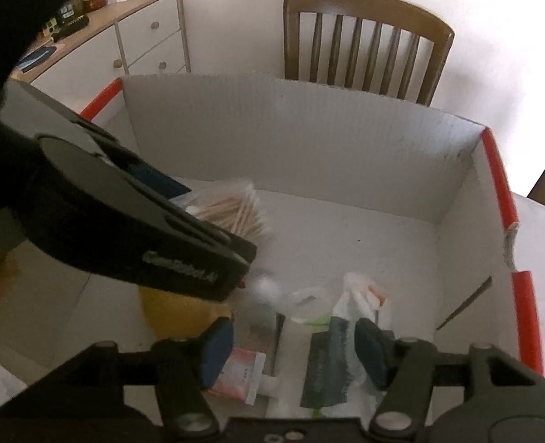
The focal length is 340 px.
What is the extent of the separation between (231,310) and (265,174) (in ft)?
0.408

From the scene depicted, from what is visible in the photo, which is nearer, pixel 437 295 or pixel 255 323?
pixel 255 323

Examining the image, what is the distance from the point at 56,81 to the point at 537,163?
1393 millimetres

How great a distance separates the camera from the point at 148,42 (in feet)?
2.603

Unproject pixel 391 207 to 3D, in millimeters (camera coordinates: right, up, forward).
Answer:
(97, 12, 266)

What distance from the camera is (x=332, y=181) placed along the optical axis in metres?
0.262

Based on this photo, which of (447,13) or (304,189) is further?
(447,13)

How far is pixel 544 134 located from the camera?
805 mm

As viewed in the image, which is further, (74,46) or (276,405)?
(74,46)

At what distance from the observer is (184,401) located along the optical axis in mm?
61

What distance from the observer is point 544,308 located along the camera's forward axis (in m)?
0.211

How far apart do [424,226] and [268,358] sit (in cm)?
16.8

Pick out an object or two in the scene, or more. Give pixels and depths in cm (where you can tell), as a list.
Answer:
- box [303,140]: 23.9 cm
- crumpled plastic bag [362,294]: 17.0 cm
- swab bag [235,213]
- pink sachet [239,372]: 16.8 cm

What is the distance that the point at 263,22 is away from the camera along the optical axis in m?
0.877

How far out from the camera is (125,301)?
0.227 meters

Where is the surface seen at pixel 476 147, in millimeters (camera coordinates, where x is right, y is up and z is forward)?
(136, 53, 194)

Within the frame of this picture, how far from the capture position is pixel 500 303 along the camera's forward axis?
0.130 meters

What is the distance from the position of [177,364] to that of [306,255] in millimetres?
179
